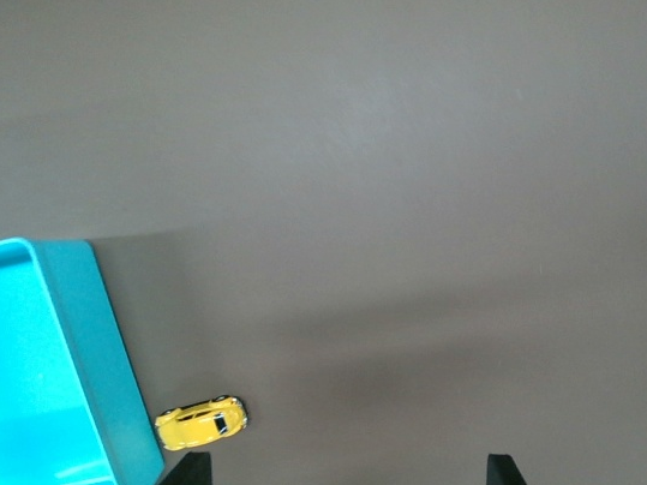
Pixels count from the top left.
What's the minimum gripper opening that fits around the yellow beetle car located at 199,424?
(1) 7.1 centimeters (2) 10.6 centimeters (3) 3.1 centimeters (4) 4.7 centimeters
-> (4) 4.7 centimeters
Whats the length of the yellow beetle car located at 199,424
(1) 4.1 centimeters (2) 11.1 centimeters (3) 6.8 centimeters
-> (2) 11.1 centimeters
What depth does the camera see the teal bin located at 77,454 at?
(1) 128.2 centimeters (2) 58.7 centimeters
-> (2) 58.7 centimeters
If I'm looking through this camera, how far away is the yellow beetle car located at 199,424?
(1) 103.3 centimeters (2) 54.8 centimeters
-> (2) 54.8 centimeters
